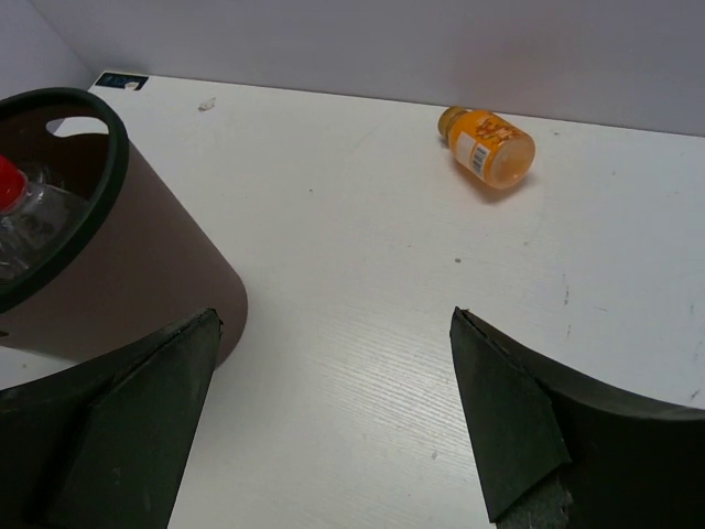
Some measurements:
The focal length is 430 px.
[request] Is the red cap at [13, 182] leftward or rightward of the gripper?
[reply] Pretty sure it's left.
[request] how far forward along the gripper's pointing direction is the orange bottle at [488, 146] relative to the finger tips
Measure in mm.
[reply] Looks like 295 millimeters.
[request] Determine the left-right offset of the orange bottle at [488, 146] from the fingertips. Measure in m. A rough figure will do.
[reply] It comes to 0.14 meters right.
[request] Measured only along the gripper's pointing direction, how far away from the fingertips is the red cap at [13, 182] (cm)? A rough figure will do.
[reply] 10 centimeters from the fingertips.
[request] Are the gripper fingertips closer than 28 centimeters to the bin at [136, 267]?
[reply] Yes
